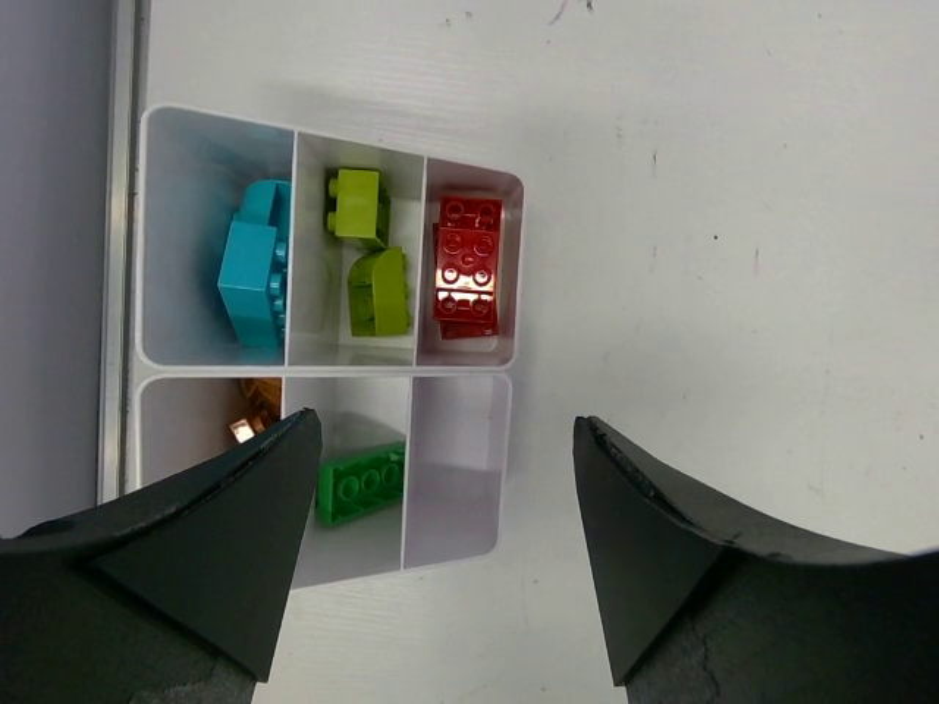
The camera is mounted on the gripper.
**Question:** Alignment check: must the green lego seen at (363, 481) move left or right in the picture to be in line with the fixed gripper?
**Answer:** right

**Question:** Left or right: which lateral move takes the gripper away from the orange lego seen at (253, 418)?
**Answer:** right

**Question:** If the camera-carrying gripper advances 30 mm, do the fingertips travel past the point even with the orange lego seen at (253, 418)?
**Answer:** no

